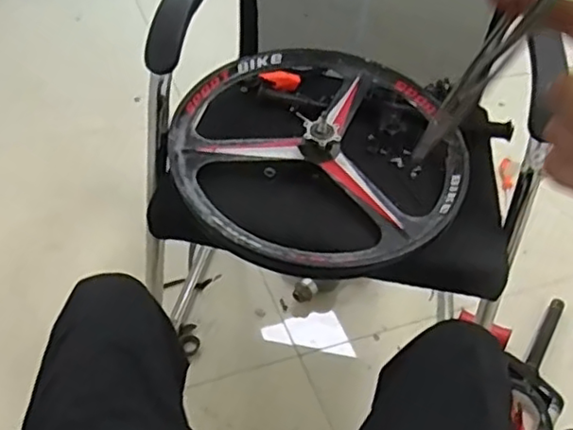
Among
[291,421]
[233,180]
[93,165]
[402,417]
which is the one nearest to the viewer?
[402,417]

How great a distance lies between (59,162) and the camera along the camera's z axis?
4.860 feet

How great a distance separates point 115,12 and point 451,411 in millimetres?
1954

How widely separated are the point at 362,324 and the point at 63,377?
0.789 m

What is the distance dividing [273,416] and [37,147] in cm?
85.8

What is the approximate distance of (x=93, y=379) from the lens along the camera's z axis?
0.591 m

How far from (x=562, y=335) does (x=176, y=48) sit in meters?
0.973

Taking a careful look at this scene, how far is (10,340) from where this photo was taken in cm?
122.5

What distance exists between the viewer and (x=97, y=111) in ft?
5.314

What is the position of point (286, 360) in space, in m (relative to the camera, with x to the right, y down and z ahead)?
(-0.001, 0.281, 1.245)

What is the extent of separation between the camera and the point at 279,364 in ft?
4.075

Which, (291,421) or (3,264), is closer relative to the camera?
(291,421)

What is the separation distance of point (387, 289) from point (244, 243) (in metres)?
0.660

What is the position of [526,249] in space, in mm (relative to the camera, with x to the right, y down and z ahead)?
(546, 80, 1450)

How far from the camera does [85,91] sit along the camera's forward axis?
1.702 meters

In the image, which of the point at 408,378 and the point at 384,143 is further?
the point at 384,143

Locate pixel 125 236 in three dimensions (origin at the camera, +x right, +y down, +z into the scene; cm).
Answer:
(-33.8, 4.6, 136.1)

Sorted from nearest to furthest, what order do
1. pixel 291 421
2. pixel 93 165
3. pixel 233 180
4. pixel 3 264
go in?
pixel 233 180 → pixel 291 421 → pixel 3 264 → pixel 93 165

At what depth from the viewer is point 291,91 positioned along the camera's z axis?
1.062 meters

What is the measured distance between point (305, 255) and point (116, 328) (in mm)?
251

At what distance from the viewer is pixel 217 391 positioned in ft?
3.878

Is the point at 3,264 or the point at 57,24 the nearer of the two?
the point at 3,264

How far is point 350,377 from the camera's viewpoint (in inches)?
47.62
